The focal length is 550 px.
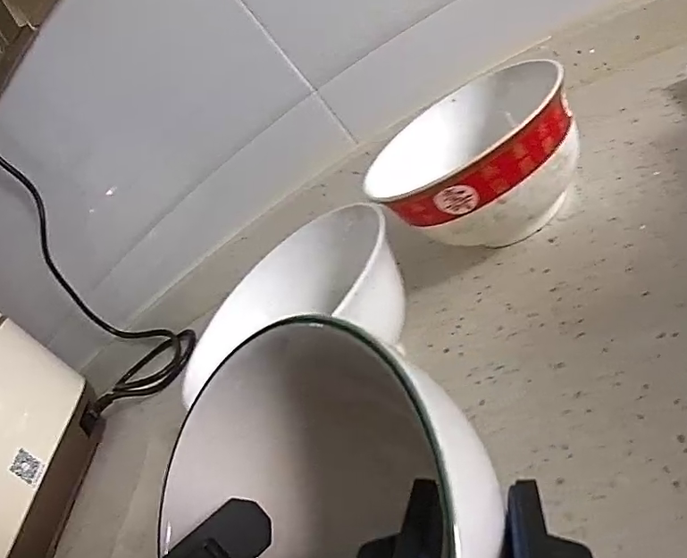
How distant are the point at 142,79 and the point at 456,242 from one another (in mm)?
314

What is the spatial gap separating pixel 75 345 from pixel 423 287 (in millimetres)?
519

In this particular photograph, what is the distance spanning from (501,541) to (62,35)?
0.49 meters

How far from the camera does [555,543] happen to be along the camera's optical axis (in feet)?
0.26

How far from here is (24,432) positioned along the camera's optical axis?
42.9 centimetres

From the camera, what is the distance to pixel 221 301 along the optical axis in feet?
1.69

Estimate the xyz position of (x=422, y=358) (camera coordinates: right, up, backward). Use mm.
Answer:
(34, -34, -233)

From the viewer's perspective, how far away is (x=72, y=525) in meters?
0.42

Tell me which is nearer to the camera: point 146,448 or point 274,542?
point 274,542

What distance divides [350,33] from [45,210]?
355 mm

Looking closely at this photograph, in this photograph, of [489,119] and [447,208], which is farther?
[489,119]

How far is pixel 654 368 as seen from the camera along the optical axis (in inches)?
5.79

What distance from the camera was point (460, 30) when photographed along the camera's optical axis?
1.140ft

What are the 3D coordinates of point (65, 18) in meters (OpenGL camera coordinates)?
(-0.246, 0.223, -0.384)

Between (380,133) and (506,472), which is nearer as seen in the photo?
(506,472)

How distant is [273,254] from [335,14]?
0.19m

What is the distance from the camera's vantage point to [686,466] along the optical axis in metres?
0.12

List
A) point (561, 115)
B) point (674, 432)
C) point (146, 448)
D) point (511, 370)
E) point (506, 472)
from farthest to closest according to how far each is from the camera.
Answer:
point (146, 448) > point (561, 115) > point (511, 370) > point (506, 472) > point (674, 432)

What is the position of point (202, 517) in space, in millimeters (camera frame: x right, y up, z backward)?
(-43, -65, -143)

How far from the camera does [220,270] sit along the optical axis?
49.9 centimetres

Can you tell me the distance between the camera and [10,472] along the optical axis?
1.311ft

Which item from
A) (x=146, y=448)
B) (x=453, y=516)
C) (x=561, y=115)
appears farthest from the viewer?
(x=146, y=448)

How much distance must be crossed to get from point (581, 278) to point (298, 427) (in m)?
0.12
